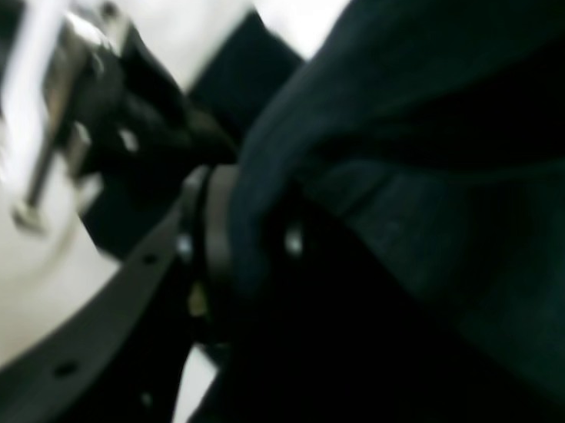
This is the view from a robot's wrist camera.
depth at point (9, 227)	30.1 cm
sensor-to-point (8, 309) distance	28.4 cm
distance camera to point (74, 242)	28.8 cm
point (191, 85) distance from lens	27.5 cm
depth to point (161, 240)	8.9 cm
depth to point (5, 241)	29.8 cm
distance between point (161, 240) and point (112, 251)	20.5 cm
